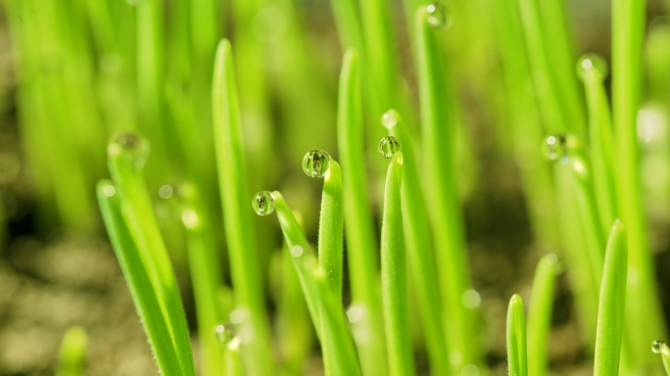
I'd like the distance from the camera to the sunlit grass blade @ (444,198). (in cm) 5.6
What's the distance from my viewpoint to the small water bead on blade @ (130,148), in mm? 59
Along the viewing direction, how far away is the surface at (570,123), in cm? 6.1
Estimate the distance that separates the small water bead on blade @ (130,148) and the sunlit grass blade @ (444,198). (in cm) 1.8
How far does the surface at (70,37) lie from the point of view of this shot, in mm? 75
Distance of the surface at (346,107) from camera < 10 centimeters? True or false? True
